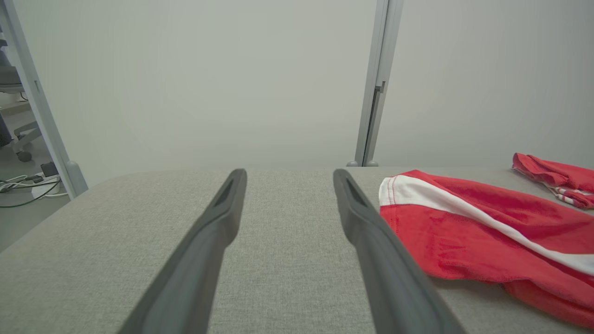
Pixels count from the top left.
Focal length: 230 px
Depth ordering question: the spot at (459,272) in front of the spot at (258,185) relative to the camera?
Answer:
Yes.
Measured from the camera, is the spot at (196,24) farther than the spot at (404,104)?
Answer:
No.
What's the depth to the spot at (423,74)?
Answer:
65.9 centimeters.
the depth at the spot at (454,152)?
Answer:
77.1 centimeters.
